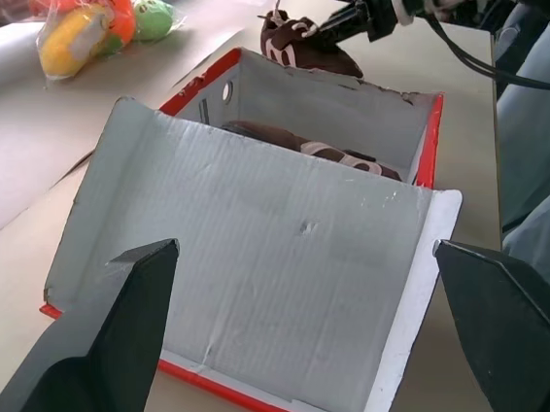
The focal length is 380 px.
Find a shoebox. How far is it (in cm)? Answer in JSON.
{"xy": [305, 277], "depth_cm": 22.2}
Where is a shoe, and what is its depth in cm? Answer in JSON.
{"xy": [272, 135], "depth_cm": 26.3}
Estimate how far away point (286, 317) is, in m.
0.22
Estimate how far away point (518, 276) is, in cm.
7.3
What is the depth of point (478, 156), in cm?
38.6
